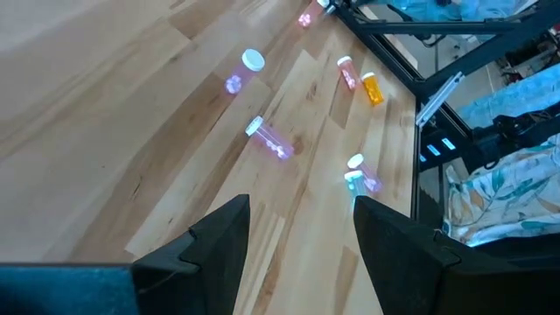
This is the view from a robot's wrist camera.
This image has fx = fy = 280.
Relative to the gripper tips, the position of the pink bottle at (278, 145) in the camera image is higher.
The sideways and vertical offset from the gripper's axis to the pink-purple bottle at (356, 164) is 106 millimeters right and 103 millimeters down.
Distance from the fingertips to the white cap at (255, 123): 245 millimeters.
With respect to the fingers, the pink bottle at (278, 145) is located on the left.
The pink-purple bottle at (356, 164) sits 351 millimeters from the gripper's fingertips.
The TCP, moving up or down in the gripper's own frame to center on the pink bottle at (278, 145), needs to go 53 millimeters down.
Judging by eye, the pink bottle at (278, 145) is 370 millimeters from the camera.
